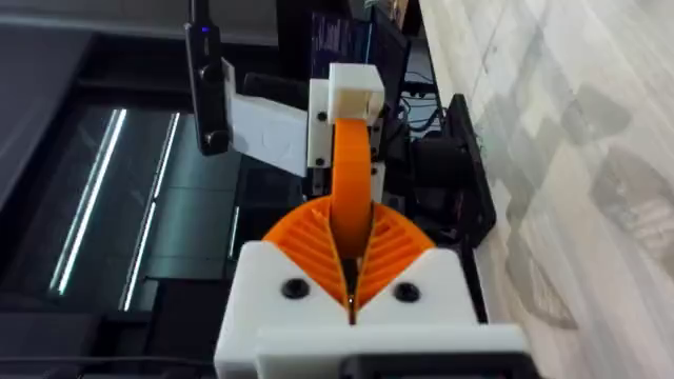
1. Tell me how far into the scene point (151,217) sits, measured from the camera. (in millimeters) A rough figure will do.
2810 mm
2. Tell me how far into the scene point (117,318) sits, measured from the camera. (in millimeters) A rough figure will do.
1979 mm
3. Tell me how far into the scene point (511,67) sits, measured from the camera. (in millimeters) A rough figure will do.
384 mm
